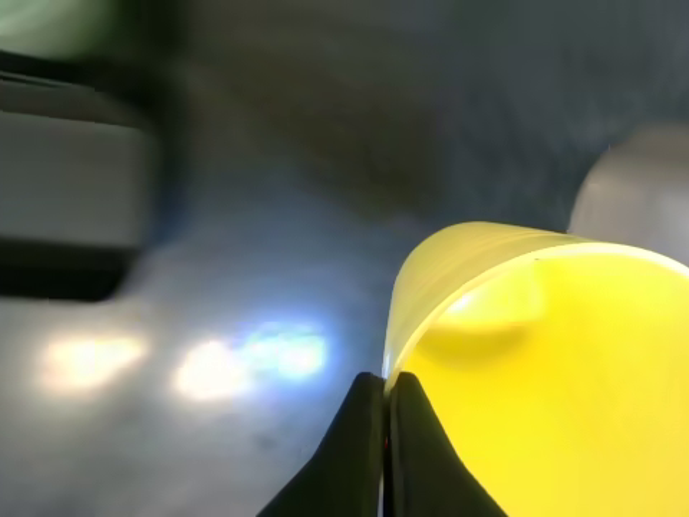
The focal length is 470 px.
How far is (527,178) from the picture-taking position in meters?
0.274

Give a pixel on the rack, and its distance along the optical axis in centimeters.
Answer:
(27, 201), 21.6 centimeters

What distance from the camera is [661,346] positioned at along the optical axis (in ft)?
0.385

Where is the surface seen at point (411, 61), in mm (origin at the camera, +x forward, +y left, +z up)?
(246, -36, 105)

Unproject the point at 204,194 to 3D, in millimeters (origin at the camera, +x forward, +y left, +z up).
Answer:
(231, 69, 31)

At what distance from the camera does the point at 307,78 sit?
235mm

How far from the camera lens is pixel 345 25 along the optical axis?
235 mm

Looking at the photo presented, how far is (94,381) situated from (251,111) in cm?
15.5

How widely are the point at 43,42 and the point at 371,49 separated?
0.492ft

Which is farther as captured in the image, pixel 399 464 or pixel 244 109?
pixel 244 109

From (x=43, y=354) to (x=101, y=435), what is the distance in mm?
50

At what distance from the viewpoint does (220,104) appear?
0.744ft

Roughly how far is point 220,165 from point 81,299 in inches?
3.65

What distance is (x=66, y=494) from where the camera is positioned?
238 millimetres

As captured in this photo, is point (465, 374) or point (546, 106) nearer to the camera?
point (465, 374)

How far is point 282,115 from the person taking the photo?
0.235 m

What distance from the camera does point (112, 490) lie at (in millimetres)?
243
